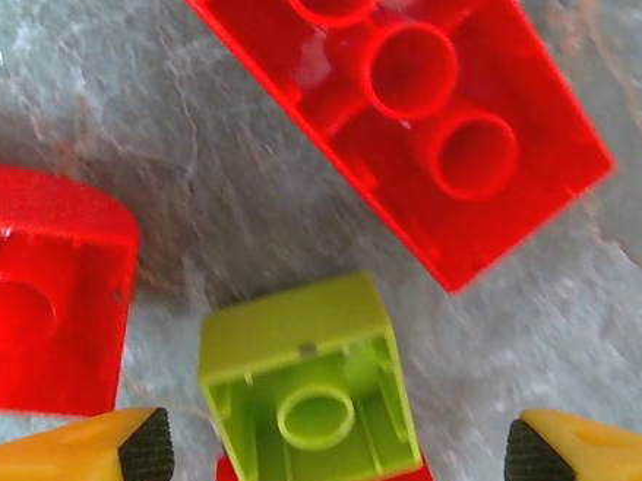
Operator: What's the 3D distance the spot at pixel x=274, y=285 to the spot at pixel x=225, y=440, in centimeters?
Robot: 3.0
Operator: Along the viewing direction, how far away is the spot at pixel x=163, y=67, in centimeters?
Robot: 9.0
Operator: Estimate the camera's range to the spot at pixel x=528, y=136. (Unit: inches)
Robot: 3.4
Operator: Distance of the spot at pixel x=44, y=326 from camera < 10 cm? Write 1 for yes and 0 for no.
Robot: 1
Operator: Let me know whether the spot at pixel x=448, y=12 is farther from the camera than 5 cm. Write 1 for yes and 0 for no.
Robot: 1
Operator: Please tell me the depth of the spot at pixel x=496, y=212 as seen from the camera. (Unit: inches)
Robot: 3.5
